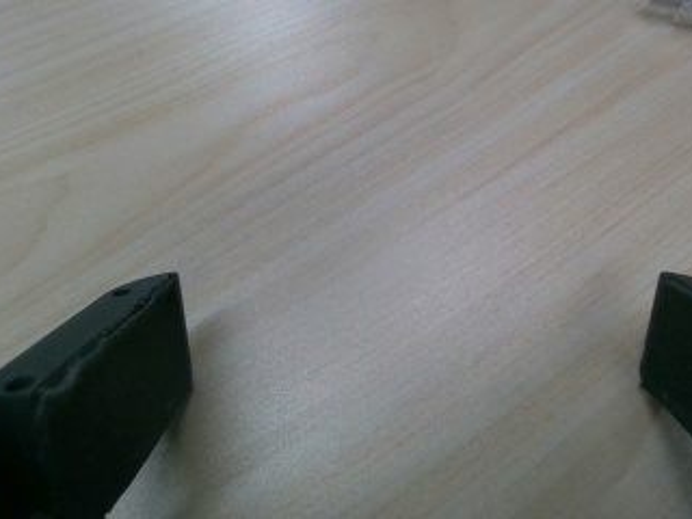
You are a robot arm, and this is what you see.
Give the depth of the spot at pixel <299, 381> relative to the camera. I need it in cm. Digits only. 9.8
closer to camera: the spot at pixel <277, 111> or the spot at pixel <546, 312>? spot at pixel <546, 312>
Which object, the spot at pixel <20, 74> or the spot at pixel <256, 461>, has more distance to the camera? spot at pixel <20, 74>
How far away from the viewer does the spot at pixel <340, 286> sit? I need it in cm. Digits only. 10.7
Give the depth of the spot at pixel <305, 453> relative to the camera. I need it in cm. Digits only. 9.2
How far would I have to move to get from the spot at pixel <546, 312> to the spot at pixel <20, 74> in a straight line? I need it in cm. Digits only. 16.0
